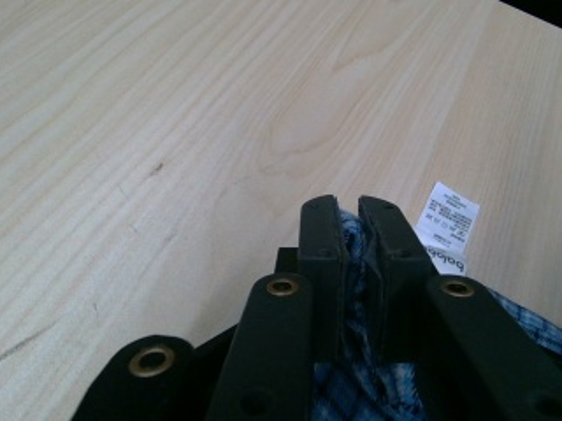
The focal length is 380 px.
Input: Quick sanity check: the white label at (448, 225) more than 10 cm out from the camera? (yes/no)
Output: Yes.
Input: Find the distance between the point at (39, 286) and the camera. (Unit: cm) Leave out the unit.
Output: 15.2
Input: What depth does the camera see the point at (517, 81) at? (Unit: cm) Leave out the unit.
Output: 23.4
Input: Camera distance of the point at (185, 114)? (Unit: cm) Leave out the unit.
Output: 19.8
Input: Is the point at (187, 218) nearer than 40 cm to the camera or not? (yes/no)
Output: Yes.
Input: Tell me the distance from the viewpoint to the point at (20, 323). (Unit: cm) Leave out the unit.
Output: 14.5
